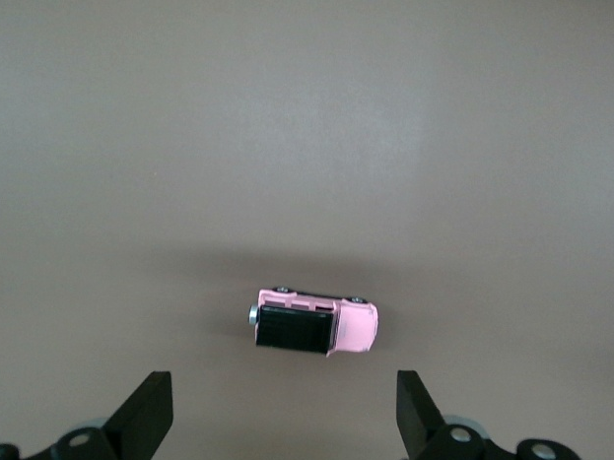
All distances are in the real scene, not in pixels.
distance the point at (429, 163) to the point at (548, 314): 8 in
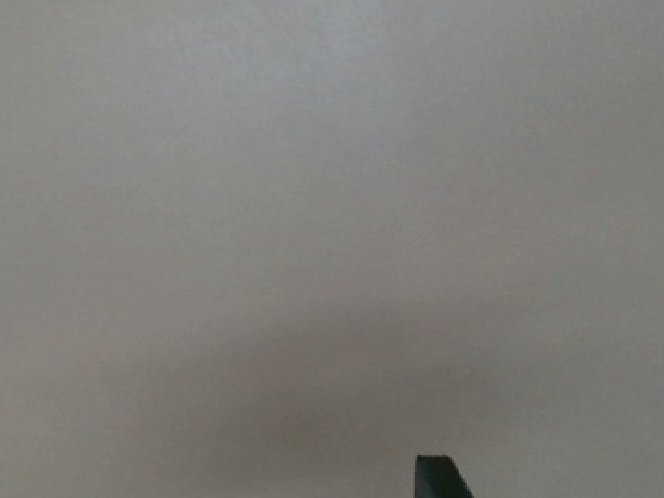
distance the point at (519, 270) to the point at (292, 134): 9 in
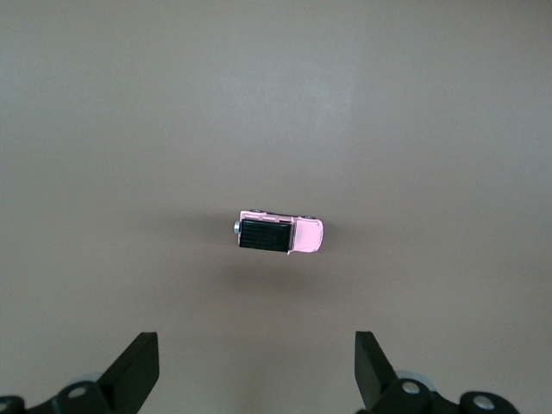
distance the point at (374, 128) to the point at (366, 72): 3 in
